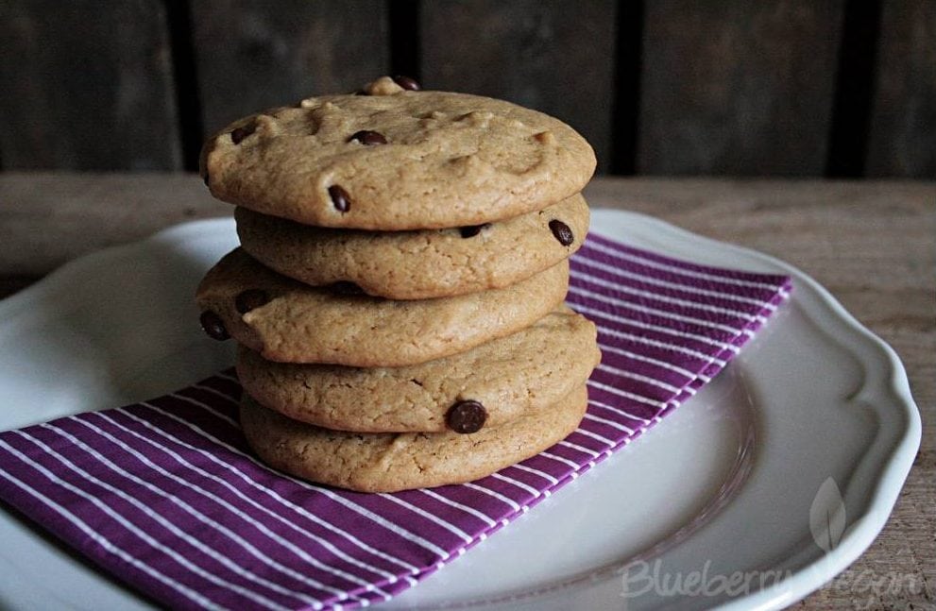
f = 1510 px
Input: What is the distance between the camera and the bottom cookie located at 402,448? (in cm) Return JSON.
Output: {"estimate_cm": 33.5}
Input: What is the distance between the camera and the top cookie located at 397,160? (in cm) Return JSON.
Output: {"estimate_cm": 31.9}
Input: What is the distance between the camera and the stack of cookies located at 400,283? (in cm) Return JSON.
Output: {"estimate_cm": 32.0}
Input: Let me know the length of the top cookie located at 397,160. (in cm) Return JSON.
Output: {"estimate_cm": 8.3}
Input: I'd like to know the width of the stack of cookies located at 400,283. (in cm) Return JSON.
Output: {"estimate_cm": 8.8}
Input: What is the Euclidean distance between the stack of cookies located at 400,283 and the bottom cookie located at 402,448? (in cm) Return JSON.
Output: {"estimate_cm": 3.9}
